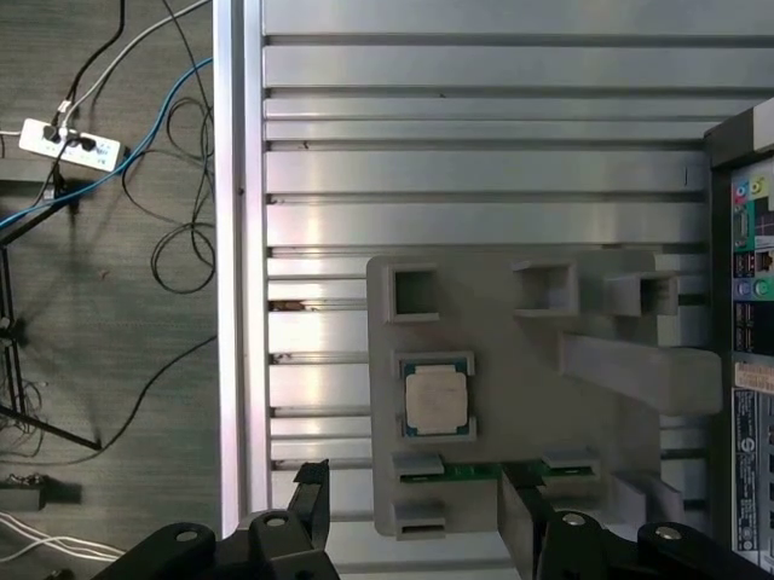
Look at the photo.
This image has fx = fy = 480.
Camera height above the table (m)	0.356
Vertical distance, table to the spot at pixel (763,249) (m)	0.042
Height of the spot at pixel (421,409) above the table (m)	0.019
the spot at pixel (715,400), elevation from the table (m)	0.142
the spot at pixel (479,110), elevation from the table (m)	0.000
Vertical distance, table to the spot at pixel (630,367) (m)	0.106
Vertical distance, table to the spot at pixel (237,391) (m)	0.000
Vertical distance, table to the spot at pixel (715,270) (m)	0.015
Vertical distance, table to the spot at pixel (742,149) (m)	0.045
